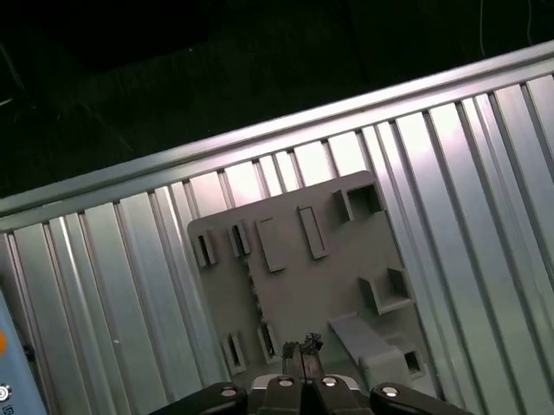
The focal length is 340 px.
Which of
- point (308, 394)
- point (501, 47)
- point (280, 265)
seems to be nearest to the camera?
point (308, 394)

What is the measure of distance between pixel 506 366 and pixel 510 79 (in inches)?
12.64

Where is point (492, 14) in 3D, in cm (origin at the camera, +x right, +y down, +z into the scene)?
(79.5, -72.9, 125.1)

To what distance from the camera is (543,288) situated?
1.226 ft

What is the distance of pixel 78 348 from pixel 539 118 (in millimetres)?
569

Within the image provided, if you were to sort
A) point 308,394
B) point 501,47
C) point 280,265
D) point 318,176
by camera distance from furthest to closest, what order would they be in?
point 501,47, point 318,176, point 280,265, point 308,394

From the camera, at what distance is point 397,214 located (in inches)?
14.78

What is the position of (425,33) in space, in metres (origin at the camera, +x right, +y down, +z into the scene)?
(0.542, -0.651, 1.238)

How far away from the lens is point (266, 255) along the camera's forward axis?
0.354m

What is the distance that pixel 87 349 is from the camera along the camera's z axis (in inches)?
14.23

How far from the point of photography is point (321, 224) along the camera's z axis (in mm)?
367

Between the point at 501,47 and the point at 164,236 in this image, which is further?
the point at 501,47

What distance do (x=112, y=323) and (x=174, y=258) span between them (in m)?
0.097

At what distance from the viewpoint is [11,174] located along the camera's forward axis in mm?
1192

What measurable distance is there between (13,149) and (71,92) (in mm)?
284

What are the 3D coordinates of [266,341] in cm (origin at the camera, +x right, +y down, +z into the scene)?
(-1.1, 13.0, 33.8)

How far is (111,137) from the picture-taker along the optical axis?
1.199 meters

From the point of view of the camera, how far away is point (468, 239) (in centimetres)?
37.6

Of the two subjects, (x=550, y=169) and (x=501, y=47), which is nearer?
(x=550, y=169)

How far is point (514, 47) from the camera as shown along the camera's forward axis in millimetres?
1244

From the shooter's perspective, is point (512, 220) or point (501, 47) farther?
point (501, 47)

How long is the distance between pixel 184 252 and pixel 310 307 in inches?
5.77

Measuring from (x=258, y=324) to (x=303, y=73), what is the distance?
41.62 inches
